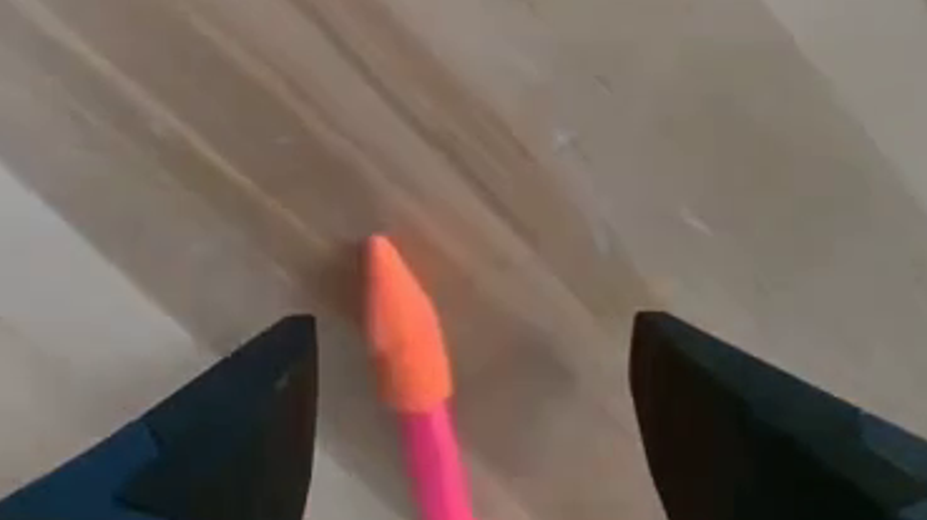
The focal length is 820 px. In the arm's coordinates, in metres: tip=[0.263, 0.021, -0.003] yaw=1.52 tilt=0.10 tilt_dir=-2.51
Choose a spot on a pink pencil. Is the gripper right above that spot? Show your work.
Pink pencil: pixel (430, 430)
Going straight down, the gripper lands at: (486, 319)
Error right in the picture ≈ -0.008 m
Error up in the picture ≈ -0.016 m
Picture right, in the arm's axes = (cos(yaw), sin(yaw)) = (cos(1.52), sin(1.52)) = (0.051, 0.999)
Picture up, in the arm's axes = (-sin(yaw), cos(yaw)) = (-0.999, 0.051)
Move = error right × picture right + error up × picture up = -0.008 × (0.051, 0.999) + (-0.016) × (-0.999, 0.051) = (0.016, -0.009) m
New position = tip + move = (0.263, 0.021) + (0.016, -0.009) = (0.279, 0.012) m
Length of the move = √(0.016² + (-0.009)²) = 0.018 m
Lined up (within 0.02 m)? 0.018 < 0.02, so yes
